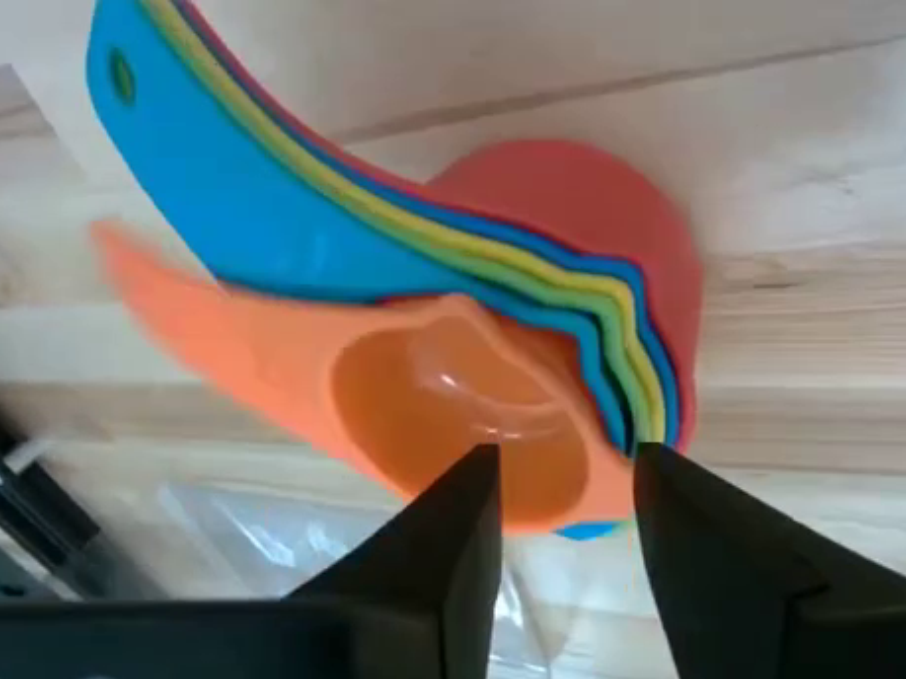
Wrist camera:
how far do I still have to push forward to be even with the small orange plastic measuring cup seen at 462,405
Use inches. approximately 1.5 in
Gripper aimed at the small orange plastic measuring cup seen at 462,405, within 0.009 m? no
